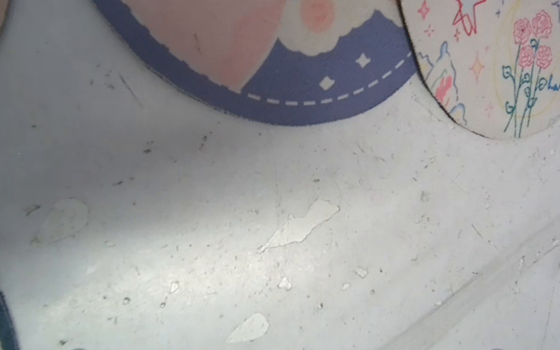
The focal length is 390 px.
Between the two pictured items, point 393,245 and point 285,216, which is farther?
point 393,245

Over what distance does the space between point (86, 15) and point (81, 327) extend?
0.100 metres

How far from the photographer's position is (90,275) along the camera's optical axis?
0.139m

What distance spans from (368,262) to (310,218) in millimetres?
39

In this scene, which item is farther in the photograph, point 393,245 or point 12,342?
point 393,245

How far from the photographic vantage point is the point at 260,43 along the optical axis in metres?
0.144

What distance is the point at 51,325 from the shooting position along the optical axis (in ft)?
0.451

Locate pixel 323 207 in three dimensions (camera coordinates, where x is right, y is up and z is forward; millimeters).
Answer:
(19, -13, 169)

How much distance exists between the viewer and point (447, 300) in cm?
20.9

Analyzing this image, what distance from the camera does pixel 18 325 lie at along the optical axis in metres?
0.134

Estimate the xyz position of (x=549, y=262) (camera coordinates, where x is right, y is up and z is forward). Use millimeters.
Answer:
(170, -51, 239)

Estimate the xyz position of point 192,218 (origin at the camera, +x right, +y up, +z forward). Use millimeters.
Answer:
(-33, -15, 148)

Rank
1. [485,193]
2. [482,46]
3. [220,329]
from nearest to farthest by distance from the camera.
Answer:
1. [220,329]
2. [482,46]
3. [485,193]

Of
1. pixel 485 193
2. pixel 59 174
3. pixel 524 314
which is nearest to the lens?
pixel 59 174

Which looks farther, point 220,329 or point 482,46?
point 482,46

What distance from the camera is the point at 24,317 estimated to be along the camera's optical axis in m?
0.134

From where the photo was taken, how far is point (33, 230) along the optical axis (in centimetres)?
13.0

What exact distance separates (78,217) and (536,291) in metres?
0.258

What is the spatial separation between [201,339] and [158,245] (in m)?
0.042

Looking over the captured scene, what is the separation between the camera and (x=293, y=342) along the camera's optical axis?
17.7 centimetres

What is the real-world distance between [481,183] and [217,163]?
0.470 feet

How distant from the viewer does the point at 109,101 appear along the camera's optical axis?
0.130m

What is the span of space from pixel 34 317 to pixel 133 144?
6.3cm
